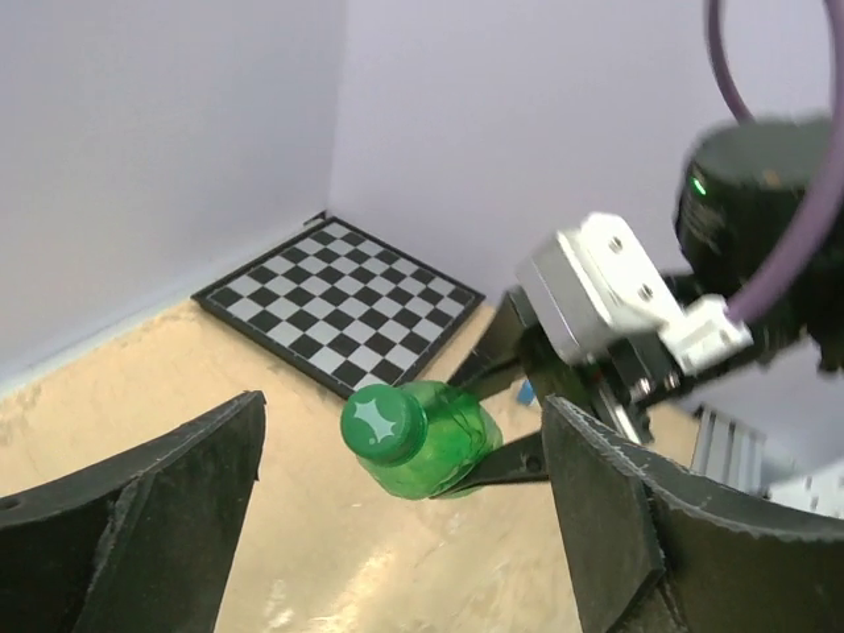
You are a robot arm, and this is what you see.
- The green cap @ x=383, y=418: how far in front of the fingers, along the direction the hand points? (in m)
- About 0.023 m.
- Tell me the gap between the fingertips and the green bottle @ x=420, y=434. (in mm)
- About 69 mm.
